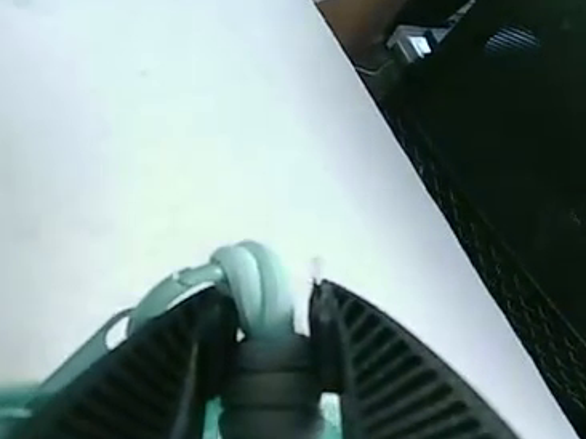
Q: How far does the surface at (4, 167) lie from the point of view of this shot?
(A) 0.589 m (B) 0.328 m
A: (B)
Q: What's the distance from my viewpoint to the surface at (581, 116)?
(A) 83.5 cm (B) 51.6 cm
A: (B)
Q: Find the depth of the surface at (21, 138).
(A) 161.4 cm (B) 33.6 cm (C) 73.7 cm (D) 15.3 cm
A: (B)
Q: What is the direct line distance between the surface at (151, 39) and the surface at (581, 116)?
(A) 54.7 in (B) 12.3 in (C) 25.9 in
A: (B)
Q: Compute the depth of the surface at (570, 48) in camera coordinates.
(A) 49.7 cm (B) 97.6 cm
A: (A)
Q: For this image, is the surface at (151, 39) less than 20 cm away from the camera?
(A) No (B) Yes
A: (A)
